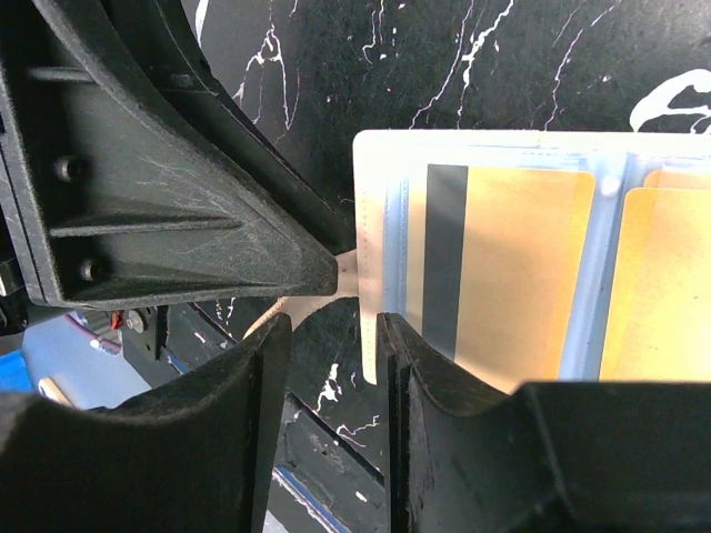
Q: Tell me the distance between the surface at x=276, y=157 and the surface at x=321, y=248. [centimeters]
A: About 4.3 centimeters.
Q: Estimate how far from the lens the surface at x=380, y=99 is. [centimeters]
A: The surface at x=380, y=99 sits about 16.2 centimeters away.
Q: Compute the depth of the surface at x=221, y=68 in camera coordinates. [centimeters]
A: 20.4 centimeters.
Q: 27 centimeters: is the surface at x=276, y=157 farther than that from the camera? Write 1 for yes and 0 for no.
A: 0
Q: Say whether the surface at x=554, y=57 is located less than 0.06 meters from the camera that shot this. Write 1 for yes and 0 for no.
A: 0
